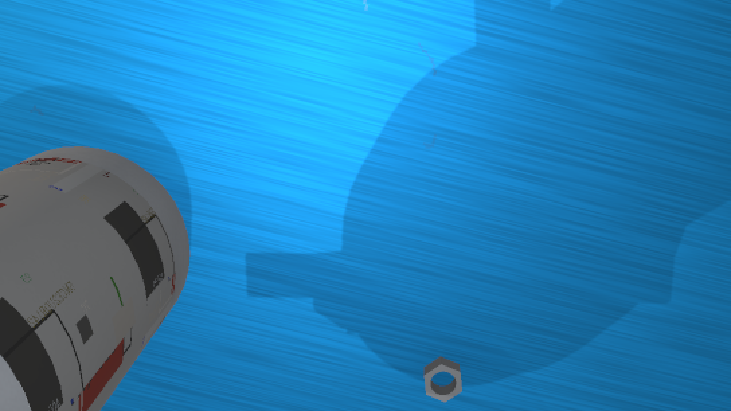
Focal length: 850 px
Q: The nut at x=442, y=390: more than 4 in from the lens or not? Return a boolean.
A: True
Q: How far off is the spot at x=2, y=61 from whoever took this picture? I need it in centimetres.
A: About 21.1 cm.
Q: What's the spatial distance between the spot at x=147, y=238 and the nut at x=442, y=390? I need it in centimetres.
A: It's about 8.8 cm.
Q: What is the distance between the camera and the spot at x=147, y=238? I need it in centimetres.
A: About 19.3 cm.
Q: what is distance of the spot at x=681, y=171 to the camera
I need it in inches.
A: Somewhere near 8.3 in.
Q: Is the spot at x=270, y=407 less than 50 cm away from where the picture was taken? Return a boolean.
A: True
